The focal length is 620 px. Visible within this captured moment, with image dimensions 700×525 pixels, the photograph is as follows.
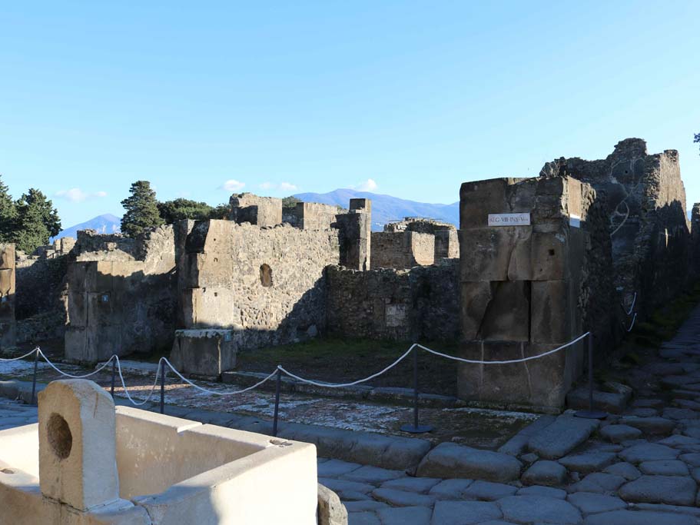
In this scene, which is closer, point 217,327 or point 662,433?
point 662,433

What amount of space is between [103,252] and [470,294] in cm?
803

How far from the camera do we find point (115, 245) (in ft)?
42.6

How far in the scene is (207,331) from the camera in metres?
9.27

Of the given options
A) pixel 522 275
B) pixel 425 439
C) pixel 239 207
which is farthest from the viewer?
pixel 239 207

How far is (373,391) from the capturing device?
747 cm

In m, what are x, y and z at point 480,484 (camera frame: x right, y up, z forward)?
(0.97, -1.65, 4.64)

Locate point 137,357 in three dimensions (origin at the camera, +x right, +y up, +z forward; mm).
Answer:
(-3949, -1774, 11561)

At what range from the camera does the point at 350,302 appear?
13.6 m

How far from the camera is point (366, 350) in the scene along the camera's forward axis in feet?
38.1

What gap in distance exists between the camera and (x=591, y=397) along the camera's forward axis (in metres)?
6.21

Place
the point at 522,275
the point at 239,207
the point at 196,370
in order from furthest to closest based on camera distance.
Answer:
the point at 239,207, the point at 196,370, the point at 522,275

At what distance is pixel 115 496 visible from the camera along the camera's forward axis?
2305 mm

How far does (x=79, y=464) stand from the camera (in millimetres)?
2193

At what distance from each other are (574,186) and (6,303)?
11509 millimetres

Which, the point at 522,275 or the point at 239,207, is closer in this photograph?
the point at 522,275

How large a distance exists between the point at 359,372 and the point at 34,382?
4.54 m

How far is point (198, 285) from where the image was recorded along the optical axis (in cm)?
1011

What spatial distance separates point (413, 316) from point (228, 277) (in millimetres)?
3929

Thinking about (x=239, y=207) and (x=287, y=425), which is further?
(x=239, y=207)

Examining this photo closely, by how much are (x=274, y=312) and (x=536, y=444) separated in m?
7.81

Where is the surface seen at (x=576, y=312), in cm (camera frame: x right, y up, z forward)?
(248, -55, 686)

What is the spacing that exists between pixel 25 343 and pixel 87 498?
43.7ft
